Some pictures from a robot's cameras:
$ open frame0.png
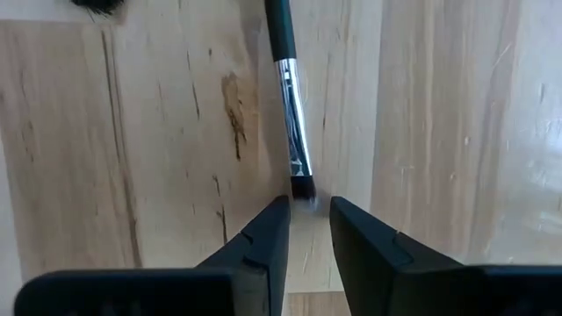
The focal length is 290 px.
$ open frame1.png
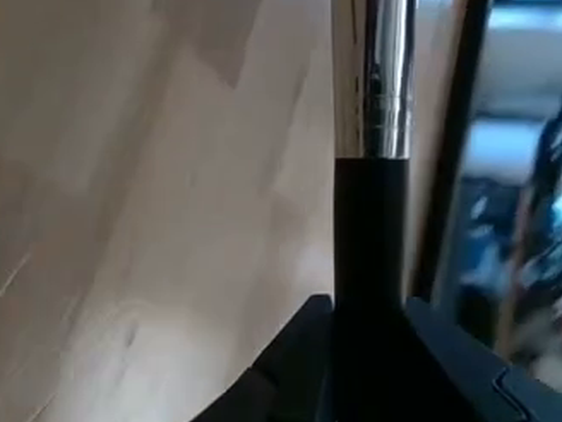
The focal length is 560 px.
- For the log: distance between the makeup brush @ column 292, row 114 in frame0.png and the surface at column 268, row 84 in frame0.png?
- 0.5 inches
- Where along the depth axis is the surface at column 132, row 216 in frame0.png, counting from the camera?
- 4.1 inches
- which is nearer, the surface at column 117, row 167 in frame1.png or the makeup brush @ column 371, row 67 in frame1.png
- the makeup brush @ column 371, row 67 in frame1.png
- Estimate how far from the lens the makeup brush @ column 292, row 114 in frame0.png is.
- 3.9 inches
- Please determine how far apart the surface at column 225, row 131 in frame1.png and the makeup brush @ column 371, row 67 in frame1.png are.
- 3.8 inches
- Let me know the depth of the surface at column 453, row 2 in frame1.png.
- 18.5 inches
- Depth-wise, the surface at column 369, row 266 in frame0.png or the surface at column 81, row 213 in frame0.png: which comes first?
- the surface at column 369, row 266 in frame0.png
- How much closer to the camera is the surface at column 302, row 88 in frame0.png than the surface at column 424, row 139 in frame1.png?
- 13.4 inches
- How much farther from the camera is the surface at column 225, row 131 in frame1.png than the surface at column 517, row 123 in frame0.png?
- 2.6 inches
